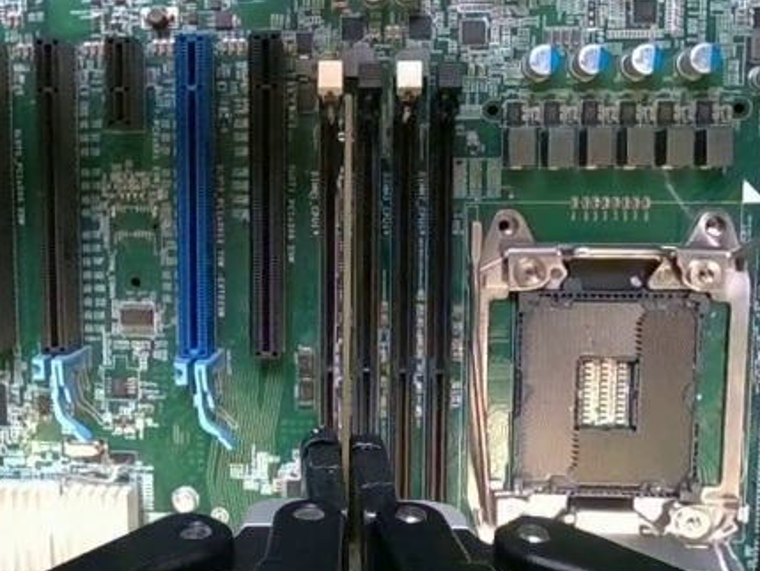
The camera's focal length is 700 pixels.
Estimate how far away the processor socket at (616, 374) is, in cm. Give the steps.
Actual span ~ 7.7 cm
Opposite edges: (469, 372), (747, 377)
Apparent span = sqrt((747 - 469)**2 + (377 - 372)**2) = 278 px
Depth = focal length * actual span / apparent span = 700 * 7.7 / 278 = 19.4 cm
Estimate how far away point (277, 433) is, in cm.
20.5
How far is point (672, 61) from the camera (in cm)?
18.9
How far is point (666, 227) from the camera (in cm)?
19.2
